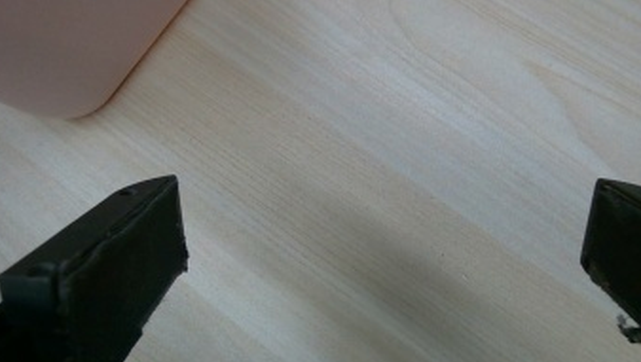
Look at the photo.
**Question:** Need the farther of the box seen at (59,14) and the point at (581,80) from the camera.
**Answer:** point at (581,80)

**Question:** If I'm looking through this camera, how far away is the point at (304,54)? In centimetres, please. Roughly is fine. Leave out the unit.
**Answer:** 17

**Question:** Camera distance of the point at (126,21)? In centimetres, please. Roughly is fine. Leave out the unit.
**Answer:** 16

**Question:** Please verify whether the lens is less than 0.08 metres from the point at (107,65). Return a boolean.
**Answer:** false

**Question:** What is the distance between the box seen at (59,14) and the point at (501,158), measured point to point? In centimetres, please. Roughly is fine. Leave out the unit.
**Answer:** 16

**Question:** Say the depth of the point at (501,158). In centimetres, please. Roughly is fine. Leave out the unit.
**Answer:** 16

